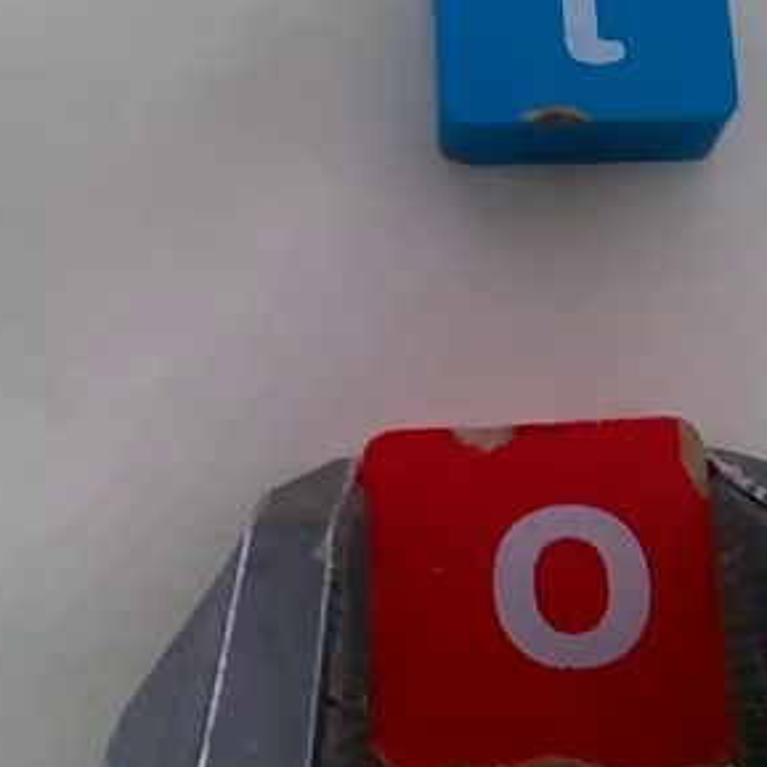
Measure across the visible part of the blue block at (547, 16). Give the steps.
True size ≈ 3.0 cm
Opposite edges: (435, 20), (727, 11)
Apparent size = sqrt((727 - 435)^2 + (20 - 11)^2) = 292 px
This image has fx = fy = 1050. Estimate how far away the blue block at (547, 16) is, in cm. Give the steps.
Distance = focal length * true size / apparent size = 1050 * 3.0 / 292 = 10.8 cm
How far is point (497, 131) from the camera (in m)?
0.105
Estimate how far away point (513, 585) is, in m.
0.096
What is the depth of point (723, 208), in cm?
10.7
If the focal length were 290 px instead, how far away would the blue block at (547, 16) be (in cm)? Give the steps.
Distance = focal length * true size / apparent size = 290 * 3.0 / 292 = 3.0 cm
